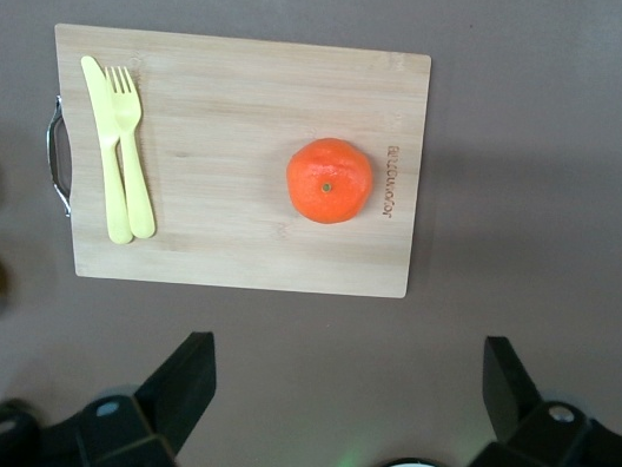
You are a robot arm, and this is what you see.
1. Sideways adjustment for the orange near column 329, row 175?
Left 3.1 cm.
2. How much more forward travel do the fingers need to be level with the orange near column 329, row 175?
21.9 cm.
